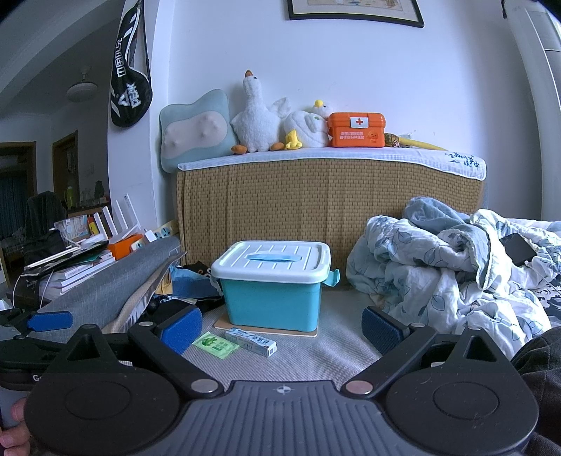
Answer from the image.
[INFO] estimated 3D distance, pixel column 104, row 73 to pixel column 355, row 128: 2.799 m
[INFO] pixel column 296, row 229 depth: 0.843 m
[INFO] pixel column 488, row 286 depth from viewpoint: 0.364 m
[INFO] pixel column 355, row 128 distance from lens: 0.782 m
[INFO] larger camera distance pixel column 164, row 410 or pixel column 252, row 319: pixel column 252, row 319
